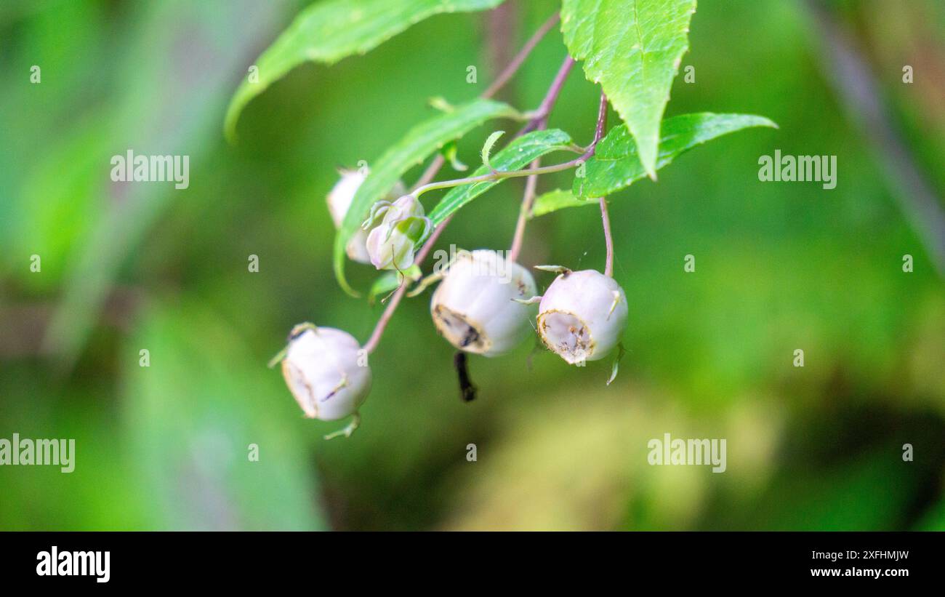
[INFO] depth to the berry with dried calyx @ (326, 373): 133 mm
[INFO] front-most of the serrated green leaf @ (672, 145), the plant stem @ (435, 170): The serrated green leaf
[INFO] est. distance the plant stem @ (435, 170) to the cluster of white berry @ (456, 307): 24 mm
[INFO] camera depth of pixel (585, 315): 113 mm
